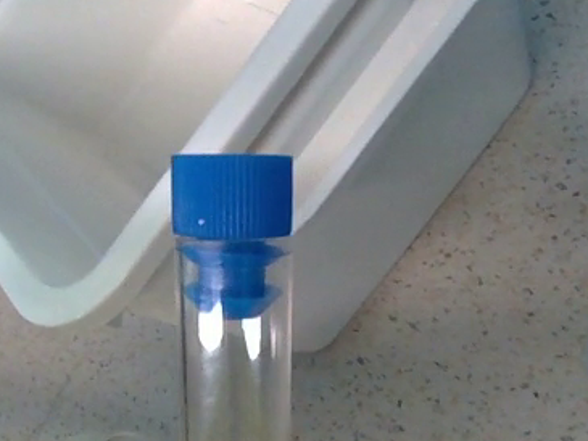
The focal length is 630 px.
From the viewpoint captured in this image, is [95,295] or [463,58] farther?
[463,58]

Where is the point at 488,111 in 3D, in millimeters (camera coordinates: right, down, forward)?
(88, -49, 303)

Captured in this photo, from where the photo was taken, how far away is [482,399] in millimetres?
282

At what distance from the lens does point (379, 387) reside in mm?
306

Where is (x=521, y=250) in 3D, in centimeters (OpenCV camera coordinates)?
(10.3, 1.4, 30.1)

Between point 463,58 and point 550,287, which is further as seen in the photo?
point 550,287

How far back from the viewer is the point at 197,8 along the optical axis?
48.7 centimetres

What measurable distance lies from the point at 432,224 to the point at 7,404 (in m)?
0.33

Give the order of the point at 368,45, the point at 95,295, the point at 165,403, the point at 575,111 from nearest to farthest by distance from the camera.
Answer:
the point at 95,295 → the point at 368,45 → the point at 575,111 → the point at 165,403

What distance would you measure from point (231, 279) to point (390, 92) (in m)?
0.12

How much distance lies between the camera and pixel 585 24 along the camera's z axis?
33.0cm

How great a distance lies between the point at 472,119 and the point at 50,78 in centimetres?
29.9

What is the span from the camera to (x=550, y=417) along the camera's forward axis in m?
0.27

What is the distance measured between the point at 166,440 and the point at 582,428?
0.22 metres

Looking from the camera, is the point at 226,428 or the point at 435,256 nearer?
the point at 226,428

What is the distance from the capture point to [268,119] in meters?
0.18

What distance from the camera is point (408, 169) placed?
27.4 cm

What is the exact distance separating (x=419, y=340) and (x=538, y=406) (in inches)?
2.35

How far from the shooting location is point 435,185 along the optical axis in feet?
1.00

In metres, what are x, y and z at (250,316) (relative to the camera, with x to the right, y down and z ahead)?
(-0.006, 0.012, 0.079)

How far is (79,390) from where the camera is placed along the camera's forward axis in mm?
403

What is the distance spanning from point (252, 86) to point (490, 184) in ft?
0.59

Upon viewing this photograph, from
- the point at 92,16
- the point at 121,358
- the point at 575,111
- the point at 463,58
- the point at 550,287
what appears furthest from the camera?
the point at 92,16
